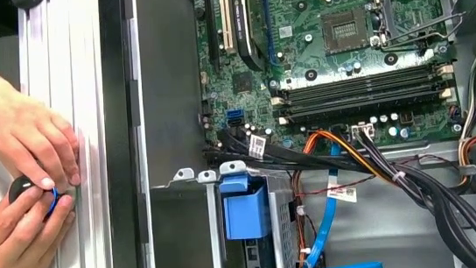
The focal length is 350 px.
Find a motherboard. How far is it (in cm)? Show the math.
Location: (324, 33)
Edges: (197, 45), (450, 42)
Size in pixels = √((450 − 197)² + (45 − 42)²) = 253 px
Real size ≈ 25.1 cm
Distance from the camera = focal length × real size / size in pixels = 350 × 25.1 / 253 = 34.7 cm
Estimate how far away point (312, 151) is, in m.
0.310
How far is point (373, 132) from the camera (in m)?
0.304
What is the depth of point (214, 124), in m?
0.375
